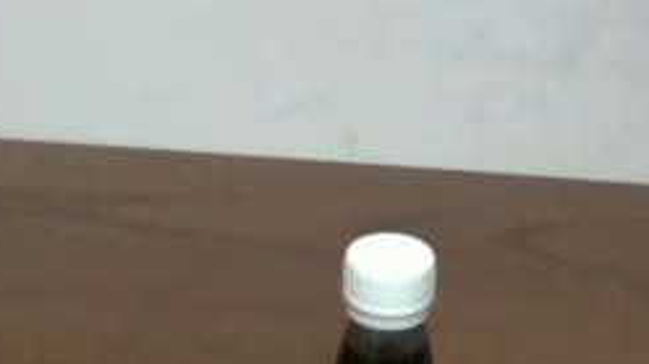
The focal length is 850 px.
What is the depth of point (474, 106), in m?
0.598
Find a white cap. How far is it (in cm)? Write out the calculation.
Pixel: (388, 257)
Opposite edges: (389, 234), (389, 328)
Apparent span = 328 - 234 = 94 px
True span: about 3.1 cm
Depth = focal length * true span / apparent span = 850 * 3.1 / 94 = 28.0 cm
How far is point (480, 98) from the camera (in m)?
0.595
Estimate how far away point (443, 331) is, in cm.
44.5
